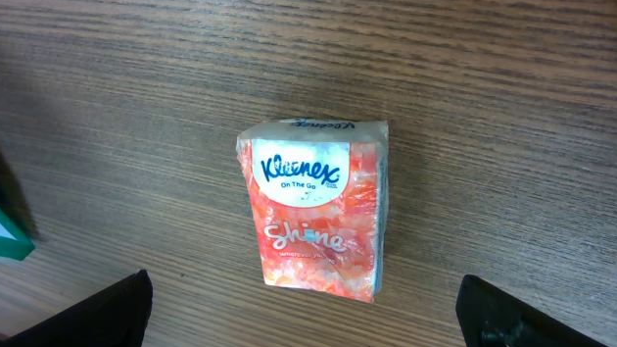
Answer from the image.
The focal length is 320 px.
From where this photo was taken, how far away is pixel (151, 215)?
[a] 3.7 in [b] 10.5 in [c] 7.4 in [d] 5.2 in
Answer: c
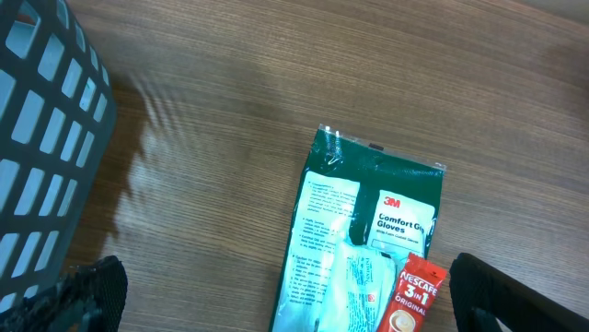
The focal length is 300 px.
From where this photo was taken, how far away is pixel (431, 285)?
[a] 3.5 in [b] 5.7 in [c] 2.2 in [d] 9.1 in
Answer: d
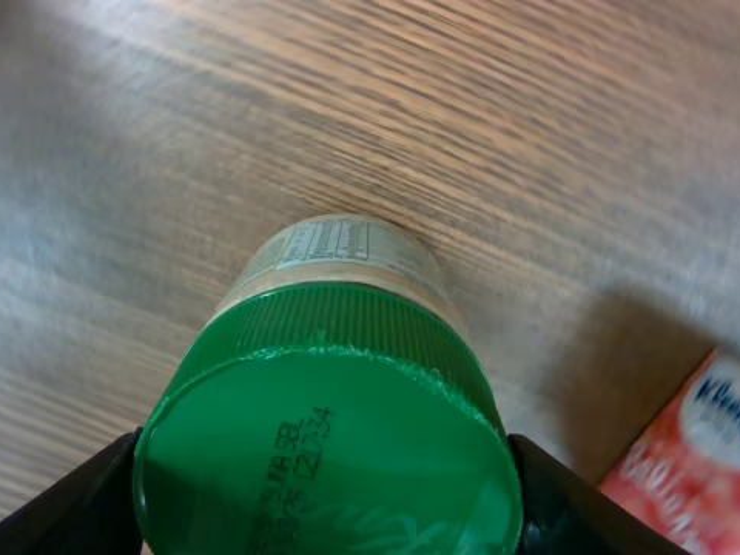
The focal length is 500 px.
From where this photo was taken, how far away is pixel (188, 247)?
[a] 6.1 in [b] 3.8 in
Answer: a
